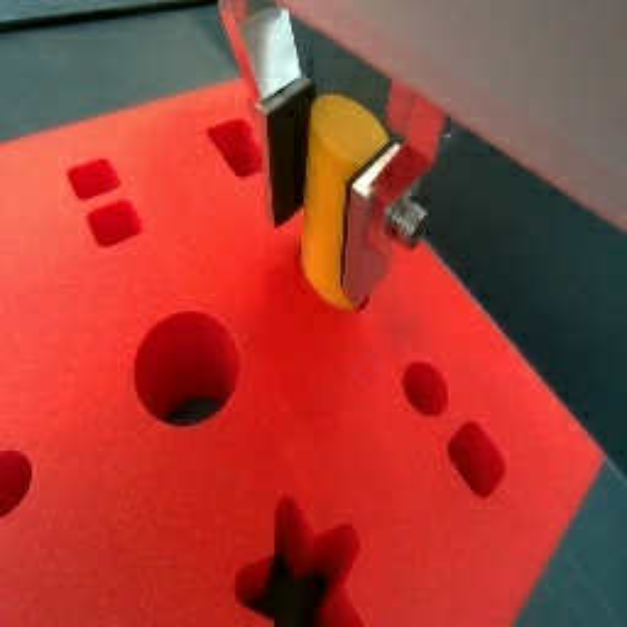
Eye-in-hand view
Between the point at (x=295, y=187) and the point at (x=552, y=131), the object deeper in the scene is the point at (x=295, y=187).
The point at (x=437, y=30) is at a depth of 6.8 cm.
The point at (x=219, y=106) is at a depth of 20.6 cm.
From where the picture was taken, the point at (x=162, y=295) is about 14.9 cm away.
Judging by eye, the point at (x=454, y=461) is 15.5 cm from the camera.
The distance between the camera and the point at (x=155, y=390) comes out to 15.2 cm.
